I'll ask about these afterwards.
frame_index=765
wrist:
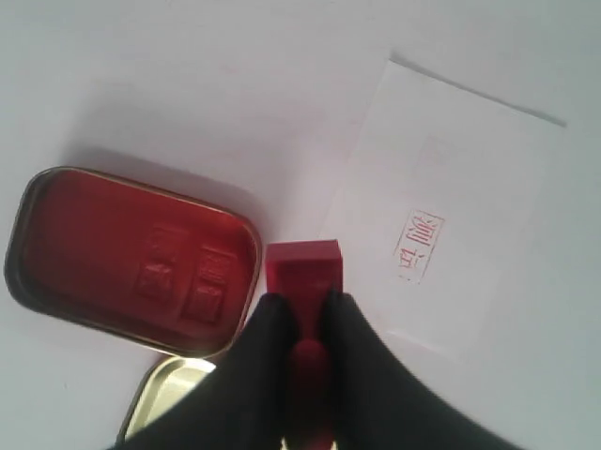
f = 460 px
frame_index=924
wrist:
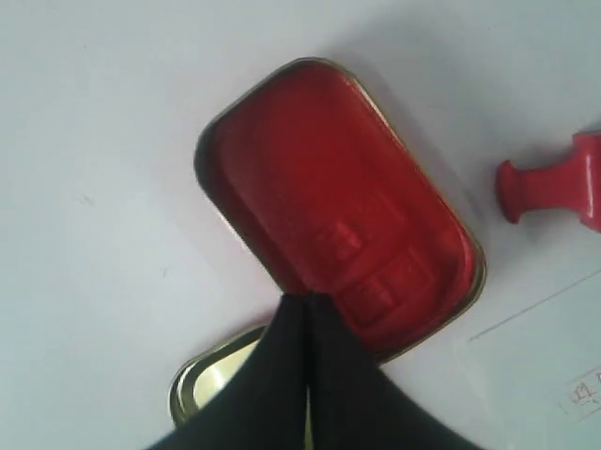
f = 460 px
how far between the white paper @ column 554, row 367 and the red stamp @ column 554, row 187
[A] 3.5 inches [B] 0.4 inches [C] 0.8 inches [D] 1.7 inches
A
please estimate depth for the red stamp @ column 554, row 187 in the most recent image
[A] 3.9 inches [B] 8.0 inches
B
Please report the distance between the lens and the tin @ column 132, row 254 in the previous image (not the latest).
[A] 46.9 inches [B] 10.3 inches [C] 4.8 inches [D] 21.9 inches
B
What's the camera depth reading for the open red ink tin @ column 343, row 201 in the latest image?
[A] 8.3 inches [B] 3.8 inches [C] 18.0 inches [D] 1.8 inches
A
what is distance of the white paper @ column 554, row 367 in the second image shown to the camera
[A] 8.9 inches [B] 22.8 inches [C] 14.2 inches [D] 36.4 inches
A
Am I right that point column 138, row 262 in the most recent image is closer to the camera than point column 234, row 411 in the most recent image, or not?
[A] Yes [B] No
B
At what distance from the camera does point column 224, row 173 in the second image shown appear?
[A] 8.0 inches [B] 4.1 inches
A
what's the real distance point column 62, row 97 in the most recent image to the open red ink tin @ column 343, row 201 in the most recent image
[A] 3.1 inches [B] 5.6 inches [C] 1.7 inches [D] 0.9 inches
B
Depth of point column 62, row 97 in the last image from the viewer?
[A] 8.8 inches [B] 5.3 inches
A
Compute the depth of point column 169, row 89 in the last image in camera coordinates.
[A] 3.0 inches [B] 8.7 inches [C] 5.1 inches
B
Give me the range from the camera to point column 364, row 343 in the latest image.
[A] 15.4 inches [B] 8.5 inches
B
